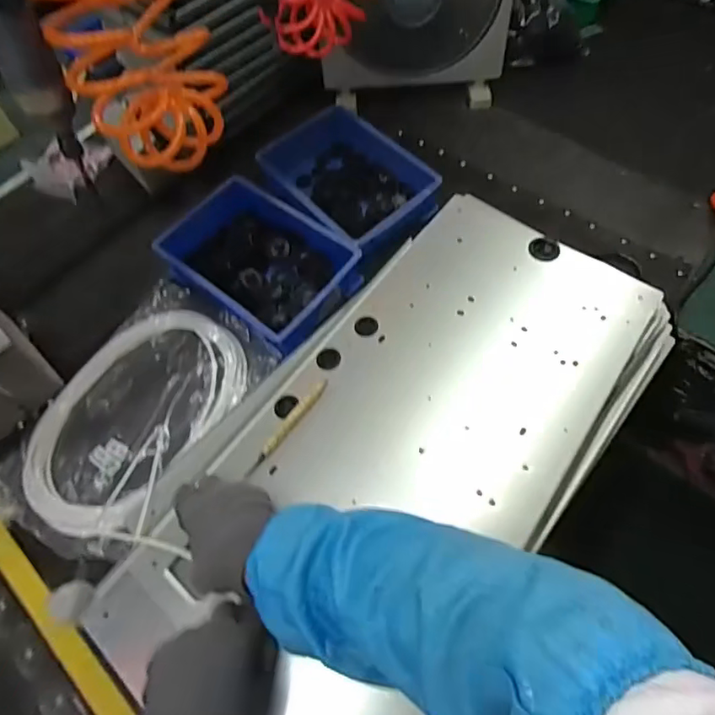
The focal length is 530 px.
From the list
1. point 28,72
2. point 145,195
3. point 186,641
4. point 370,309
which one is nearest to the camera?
point 28,72

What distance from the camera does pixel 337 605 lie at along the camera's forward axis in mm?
408

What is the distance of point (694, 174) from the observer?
94.7 cm

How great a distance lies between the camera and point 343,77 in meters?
1.05

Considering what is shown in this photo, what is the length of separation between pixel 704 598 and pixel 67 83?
5.121ft

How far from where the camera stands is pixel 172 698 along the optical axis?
1.473 ft

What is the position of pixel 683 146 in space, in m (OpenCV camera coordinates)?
(0.645, -0.421, 0.987)

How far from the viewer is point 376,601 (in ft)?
1.28

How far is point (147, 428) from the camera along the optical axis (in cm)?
82.5

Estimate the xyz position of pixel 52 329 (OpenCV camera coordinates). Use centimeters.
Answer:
(-56.4, -6.2, 99.6)

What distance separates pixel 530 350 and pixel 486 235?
179 mm

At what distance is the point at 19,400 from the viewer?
0.83m

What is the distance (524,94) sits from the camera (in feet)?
3.63

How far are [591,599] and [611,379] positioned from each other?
0.37 metres

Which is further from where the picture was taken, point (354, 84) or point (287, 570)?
point (354, 84)

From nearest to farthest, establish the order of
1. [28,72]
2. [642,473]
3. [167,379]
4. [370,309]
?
[28,72] → [370,309] → [167,379] → [642,473]

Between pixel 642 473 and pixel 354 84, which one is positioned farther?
pixel 642 473

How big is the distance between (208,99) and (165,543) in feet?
1.50

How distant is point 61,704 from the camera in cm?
69.6

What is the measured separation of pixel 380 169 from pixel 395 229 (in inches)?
7.33

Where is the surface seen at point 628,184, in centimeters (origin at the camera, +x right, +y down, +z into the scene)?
(51.0, -33.0, 95.3)

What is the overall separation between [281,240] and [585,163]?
0.61 meters

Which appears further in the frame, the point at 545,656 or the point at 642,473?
the point at 642,473
